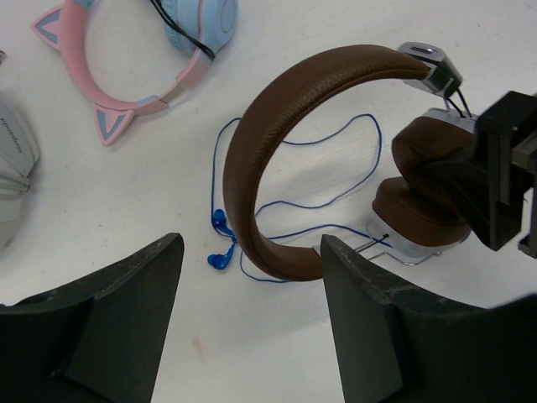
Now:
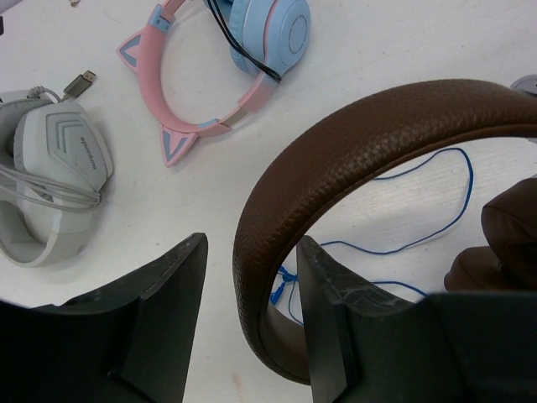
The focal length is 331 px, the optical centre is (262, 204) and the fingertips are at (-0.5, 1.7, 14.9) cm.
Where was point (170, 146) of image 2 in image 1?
[106, 125]
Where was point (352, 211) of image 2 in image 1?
[288, 174]
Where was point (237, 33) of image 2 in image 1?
[172, 10]
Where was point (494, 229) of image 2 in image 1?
[400, 156]
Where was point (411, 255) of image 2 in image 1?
[341, 205]
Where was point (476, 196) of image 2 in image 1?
[385, 152]
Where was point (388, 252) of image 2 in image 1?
[321, 205]
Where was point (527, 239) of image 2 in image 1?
[420, 158]
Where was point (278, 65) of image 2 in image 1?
[212, 42]
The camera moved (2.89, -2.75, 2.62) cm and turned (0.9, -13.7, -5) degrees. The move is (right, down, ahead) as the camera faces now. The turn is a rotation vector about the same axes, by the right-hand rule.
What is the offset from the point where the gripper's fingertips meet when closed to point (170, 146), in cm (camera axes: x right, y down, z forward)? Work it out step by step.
In image 1: (106, 125)
Lens distortion: small
Without the rotation = (106, 125) rotated by (-0.9, 13.7, 5) degrees = (201, 127)
Shift in x = 201 - 170 = 31 px
Pixels from centre = 201 - 262 = -61 px
Depth = (focal length · move right - pixels from centre · move ahead) / shift = (331 · 2.89 - (-61) · 2.62) / 31 = (956.59 - (-159.82)) / 31 = 1116.41 / 31 = 36.0 cm
Right of the camera = (x - centre x) · depth / focal length = (170 - 262) · 36.0 / 331 = -10.0 cm
Down from the camera = (y - centre y) · depth / focal length = (146 - 204) · 36.0 / 331 = -6.3 cm
From the fingertips = (right, down, depth) - fingertips = (-10.0, -6.3, 36.0) - (-0.5, 1.7, 14.9) = (-9.5, -8.0, 21.1) cm
Between the fingers? no
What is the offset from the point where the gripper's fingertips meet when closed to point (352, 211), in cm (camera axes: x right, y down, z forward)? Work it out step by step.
In image 1: (288, 174)
Lens distortion: small
Without the rotation = (288, 174) rotated by (-0.9, 13.7, 5) degrees = (373, 184)
Shift in y = 184 - 211 = -27 px
Pixels from centre = 184 - 204 = -20 px
Depth = (focal length · move down - pixels from centre · move ahead) / shift = (331 · (-2.75) - (-20) · 2.62) / (-27) = (-910.25 - (-52.4)) / (-27) = -857.85 / (-27) = 31.8 cm
Right of the camera = (x - centre x) · depth / focal length = (352 - 262) · 31.8 / 331 = 8.6 cm
Down from the camera = (y - centre y) · depth / focal length = (211 - 204) · 31.8 / 331 = 0.7 cm
From the fingertips = (right, down, depth) - fingertips = (8.6, 0.7, 31.8) - (-0.5, 1.7, 14.9) = (9.1, -1.0, 16.9) cm
Between the fingers? no
